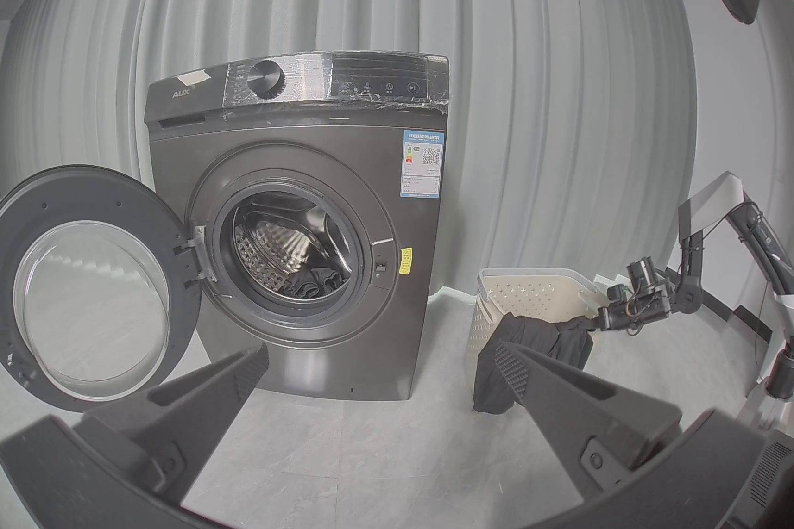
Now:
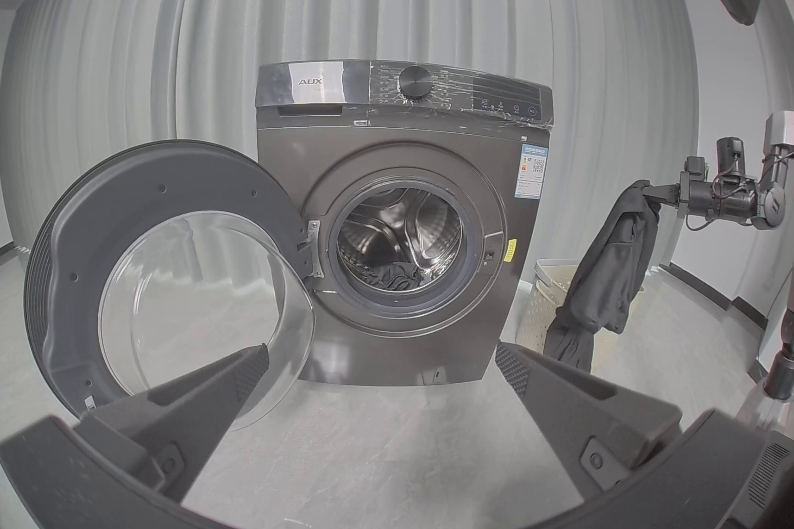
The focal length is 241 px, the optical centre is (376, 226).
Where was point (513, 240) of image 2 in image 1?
[408, 249]
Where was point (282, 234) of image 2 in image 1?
[154, 239]
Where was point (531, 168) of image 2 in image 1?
[419, 160]
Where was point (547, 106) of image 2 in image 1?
[439, 80]
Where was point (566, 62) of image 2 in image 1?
[531, 44]
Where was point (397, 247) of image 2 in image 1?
[324, 253]
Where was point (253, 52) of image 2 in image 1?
[198, 60]
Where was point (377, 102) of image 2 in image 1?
[231, 104]
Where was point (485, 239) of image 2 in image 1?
[373, 247]
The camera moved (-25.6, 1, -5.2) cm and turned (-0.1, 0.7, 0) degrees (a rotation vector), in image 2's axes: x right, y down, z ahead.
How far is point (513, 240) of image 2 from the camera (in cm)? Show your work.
Match in image 1: (408, 249)
Lens distortion: too large to triangulate
Depth ≈ 50.1 cm
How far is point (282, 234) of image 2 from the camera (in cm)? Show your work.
Match in image 1: (154, 239)
Lens distortion: too large to triangulate
Depth ≈ 39.8 cm
